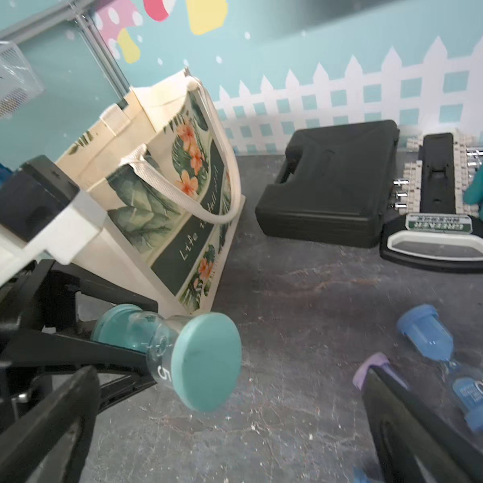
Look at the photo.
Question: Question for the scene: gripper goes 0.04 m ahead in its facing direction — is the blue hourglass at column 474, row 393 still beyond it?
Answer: yes

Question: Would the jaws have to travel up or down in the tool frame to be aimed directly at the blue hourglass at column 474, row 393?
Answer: down

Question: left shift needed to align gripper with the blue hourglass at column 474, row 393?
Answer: no

